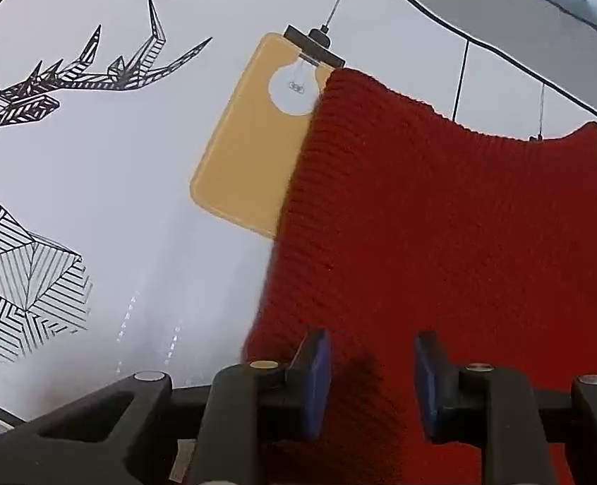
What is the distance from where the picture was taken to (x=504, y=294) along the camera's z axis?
0.256 m

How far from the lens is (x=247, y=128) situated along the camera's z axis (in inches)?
10.52

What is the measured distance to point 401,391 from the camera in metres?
0.226

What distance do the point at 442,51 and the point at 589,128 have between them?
4.48 inches

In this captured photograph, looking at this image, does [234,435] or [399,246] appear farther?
[399,246]

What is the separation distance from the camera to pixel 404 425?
22.1 centimetres

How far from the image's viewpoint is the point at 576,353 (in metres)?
0.259

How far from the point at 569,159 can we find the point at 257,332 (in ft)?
0.717

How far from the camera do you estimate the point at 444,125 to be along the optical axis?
0.268 metres

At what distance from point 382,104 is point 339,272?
3.52 inches

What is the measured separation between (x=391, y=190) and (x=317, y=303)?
6.6 cm

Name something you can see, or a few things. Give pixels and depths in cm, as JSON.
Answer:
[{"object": "hanging lamp motif", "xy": [279, 111], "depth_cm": 27.5}, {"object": "white printed sheet", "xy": [123, 139], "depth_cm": 24.8}, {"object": "dark red knitted garment", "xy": [497, 238], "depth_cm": 26.3}]

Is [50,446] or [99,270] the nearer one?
[50,446]

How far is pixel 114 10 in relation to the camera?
0.267 meters

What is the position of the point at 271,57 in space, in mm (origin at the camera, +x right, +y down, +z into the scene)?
(-17, -103, 284)

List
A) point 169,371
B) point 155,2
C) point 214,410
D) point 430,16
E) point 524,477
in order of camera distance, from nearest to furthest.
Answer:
point 524,477
point 214,410
point 169,371
point 155,2
point 430,16

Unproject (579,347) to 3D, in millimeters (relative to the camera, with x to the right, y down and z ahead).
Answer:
(154, 61, 260)

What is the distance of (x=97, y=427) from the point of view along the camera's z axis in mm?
85
